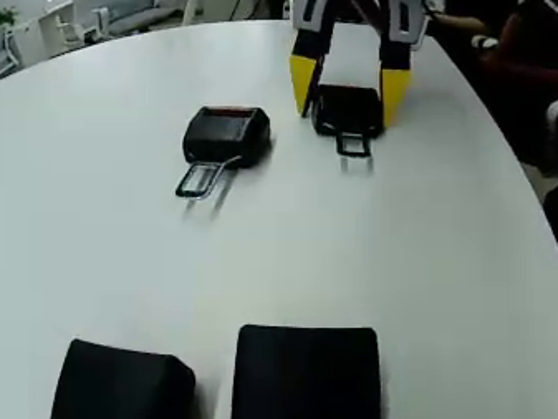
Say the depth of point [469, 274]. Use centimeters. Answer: 16.4
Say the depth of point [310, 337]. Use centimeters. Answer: 10.8
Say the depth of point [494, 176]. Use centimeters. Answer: 22.7
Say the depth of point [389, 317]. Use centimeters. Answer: 14.8
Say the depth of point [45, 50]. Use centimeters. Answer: 252.8
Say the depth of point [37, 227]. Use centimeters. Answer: 20.1
